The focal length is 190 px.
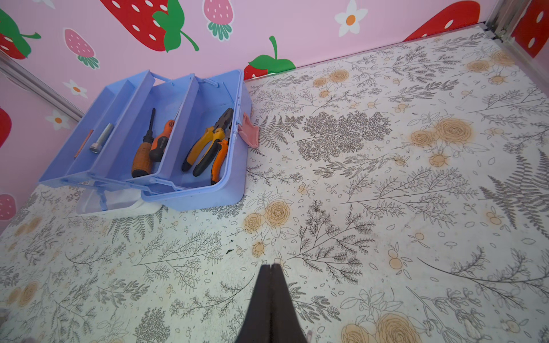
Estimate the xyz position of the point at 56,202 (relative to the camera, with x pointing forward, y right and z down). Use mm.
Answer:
(488, -546, 85)

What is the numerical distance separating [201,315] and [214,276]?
1.75 inches

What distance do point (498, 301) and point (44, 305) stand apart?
64.3 centimetres

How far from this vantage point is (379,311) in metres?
0.20

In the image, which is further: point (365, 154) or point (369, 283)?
point (365, 154)

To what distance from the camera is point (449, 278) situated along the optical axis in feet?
0.66

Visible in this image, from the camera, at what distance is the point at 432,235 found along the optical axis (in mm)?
224

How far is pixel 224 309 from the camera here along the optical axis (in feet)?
0.82

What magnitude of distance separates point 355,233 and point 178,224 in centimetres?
28.8

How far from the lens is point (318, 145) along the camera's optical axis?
1.103ft

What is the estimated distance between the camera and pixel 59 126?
0.67 m

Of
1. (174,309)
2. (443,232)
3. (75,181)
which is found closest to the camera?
(443,232)

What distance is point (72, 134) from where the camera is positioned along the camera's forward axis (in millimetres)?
351

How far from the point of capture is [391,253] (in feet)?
0.74

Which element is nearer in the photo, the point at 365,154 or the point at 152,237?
the point at 365,154

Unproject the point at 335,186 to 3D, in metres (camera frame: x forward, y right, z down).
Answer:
(0.289, 0.097, 0.028)

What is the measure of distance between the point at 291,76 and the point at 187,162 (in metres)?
0.30
